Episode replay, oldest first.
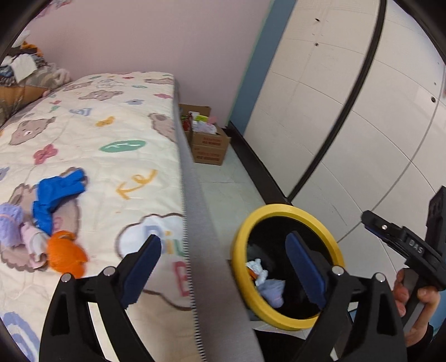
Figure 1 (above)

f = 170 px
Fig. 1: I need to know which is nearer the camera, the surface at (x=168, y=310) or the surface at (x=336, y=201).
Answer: The surface at (x=168, y=310)
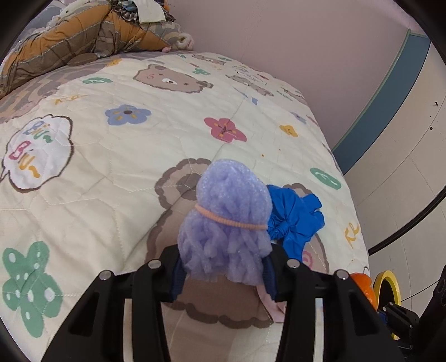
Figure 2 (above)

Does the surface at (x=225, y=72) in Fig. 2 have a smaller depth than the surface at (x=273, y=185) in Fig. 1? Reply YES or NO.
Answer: YES
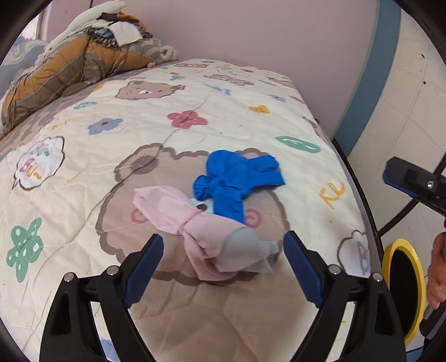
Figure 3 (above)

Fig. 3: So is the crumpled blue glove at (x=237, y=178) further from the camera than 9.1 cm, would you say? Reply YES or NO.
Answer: YES
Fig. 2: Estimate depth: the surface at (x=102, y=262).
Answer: Approx. 10.5 cm
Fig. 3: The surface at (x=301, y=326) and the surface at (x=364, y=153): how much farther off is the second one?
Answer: Approx. 84.7 cm
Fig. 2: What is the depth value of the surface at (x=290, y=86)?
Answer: Approx. 110.8 cm
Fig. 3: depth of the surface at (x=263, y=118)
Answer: Approx. 37.4 cm
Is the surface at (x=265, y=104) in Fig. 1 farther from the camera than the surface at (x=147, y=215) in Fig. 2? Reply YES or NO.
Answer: YES
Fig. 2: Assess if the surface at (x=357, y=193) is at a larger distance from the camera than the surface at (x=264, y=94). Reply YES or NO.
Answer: YES
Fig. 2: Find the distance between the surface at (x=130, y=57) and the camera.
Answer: Approx. 59.3 cm
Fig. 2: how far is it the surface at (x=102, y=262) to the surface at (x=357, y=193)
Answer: Approx. 144.2 cm
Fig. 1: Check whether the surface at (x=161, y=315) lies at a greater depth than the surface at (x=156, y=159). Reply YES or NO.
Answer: NO
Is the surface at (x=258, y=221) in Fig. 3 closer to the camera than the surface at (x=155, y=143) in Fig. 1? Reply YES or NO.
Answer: YES
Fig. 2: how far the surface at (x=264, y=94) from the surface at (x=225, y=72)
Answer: Approx. 23.7 cm
